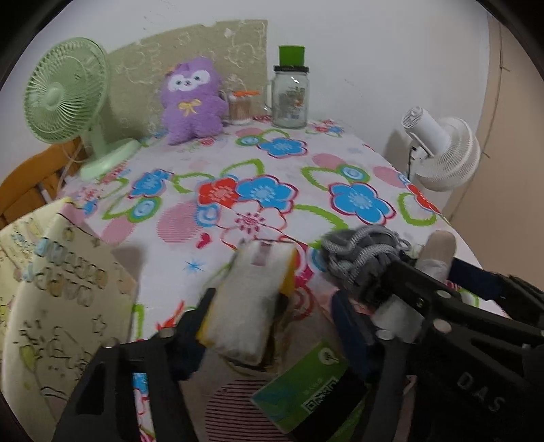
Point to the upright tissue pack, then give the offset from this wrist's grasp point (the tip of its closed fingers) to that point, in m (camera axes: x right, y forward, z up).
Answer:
(250, 299), offset (-0.008, -0.062, 0.014)

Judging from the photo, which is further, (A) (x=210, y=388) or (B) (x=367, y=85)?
(B) (x=367, y=85)

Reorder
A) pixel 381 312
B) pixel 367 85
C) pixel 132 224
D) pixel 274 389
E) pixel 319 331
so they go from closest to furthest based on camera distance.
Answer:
pixel 274 389 < pixel 381 312 < pixel 319 331 < pixel 132 224 < pixel 367 85

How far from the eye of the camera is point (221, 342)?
0.061 meters

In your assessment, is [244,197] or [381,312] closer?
[381,312]

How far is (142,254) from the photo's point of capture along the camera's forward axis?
17.3 centimetres

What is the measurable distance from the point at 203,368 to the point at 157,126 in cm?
56.6

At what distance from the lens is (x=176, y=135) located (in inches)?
13.75

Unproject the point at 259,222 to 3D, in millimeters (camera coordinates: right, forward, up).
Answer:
(-14, 200, 14)

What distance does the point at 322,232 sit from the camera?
0.630 ft

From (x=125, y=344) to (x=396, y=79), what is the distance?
81.9 cm

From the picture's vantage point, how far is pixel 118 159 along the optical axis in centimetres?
33.2

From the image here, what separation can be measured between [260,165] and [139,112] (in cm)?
41.6

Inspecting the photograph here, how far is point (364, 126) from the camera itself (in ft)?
1.863

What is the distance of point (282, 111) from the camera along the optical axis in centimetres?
37.2

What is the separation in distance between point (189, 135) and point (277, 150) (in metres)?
0.191

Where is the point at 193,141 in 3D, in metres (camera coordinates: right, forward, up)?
(-0.158, 0.362, 0.189)

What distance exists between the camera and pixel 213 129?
1.200 ft
